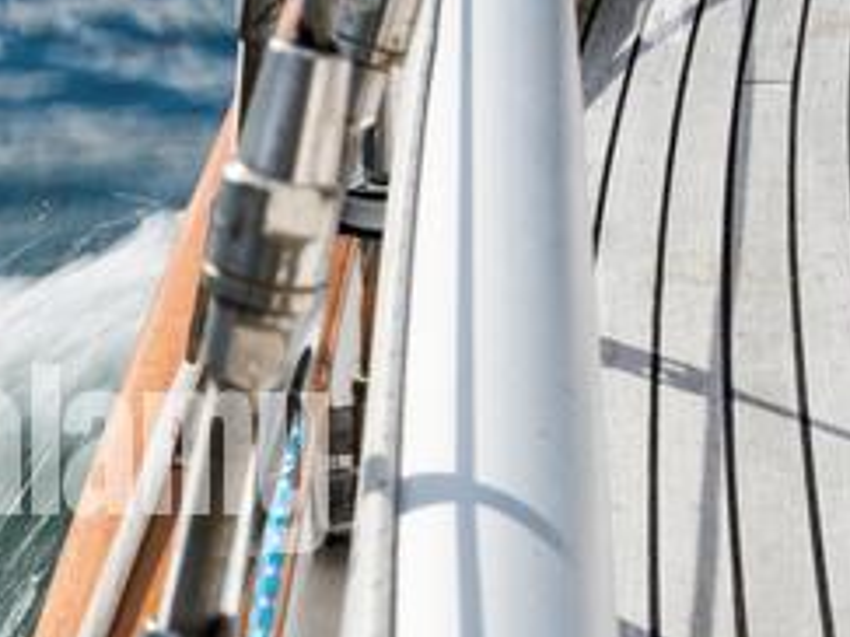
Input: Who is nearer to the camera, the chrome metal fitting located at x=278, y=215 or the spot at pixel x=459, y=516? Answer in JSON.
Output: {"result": "chrome metal fitting located at x=278, y=215"}
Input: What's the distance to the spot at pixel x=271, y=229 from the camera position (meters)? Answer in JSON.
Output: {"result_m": 0.608}
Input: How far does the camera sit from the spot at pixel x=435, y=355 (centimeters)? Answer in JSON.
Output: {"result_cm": 85.3}
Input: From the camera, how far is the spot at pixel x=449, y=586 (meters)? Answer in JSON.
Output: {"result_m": 0.740}
